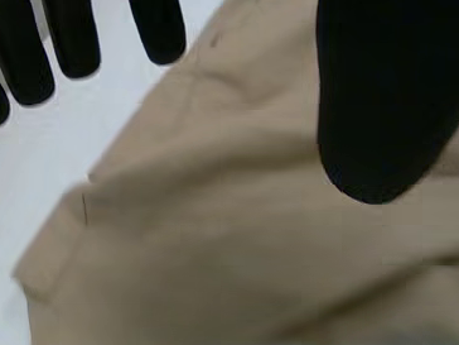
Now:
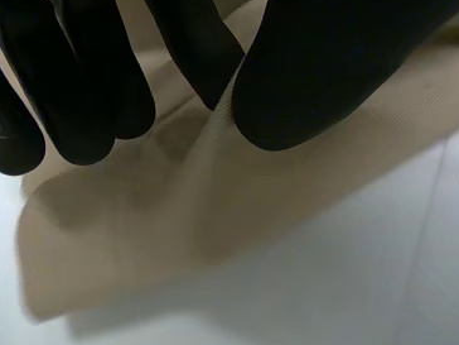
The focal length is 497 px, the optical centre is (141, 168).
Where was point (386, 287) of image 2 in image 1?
out of view
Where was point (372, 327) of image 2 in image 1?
out of view
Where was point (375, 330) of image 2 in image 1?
out of view
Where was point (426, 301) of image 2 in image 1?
out of view
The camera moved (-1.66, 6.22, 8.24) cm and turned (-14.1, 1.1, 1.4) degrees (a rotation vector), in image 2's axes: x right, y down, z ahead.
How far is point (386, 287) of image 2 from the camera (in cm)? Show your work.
Match in image 1: out of view, so can't triangulate
Depth ≈ 11.3 cm
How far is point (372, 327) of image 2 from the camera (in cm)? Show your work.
Match in image 1: out of view, so can't triangulate
Depth ≈ 11.1 cm
